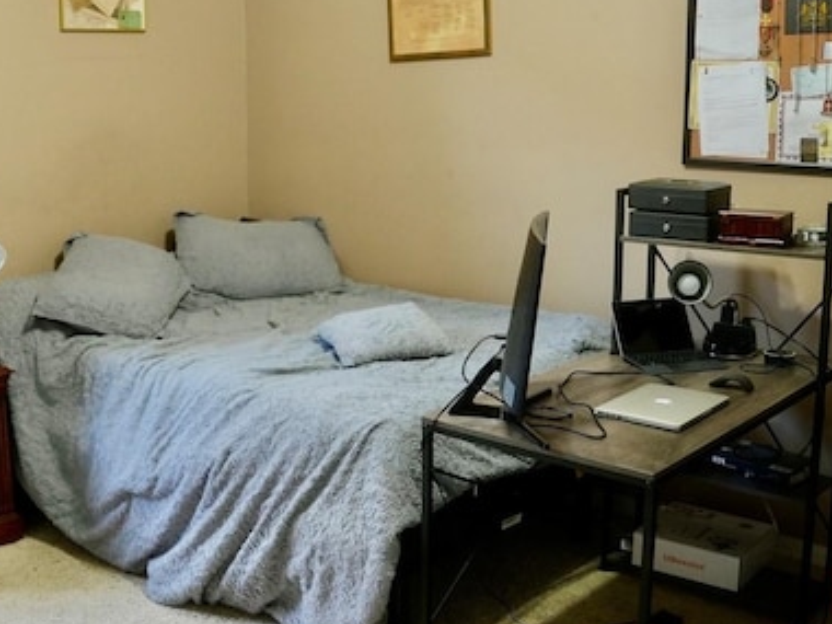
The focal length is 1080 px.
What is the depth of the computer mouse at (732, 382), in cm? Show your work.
Endpoints: (709, 382), (755, 388)
Actual span ≈ 11.1 cm
Apparent span = √((755 − 709)² + (388 − 382)²) = 46 px
Distance = focal length × actual span ÷ apparent span = 1080 × 11.1 ÷ 46 = 260.6 cm
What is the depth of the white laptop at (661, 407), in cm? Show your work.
Endpoints: (594, 411), (728, 396)
Actual span ≈ 30.3 cm
Apparent span = √((728 − 594)² + (411 − 396)²) = 135 px
Distance = focal length × actual span ÷ apparent span = 1080 × 30.3 ÷ 135 = 242.4 cm
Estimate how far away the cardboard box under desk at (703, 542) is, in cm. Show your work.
Endpoints: (633, 531), (768, 562)
Actual span ≈ 37.5 cm
Apparent span = √((768 − 633)² + (562 − 531)²) = 139 px
Distance = focal length × actual span ÷ apparent span = 1080 × 37.5 ÷ 139 = 291.4 cm
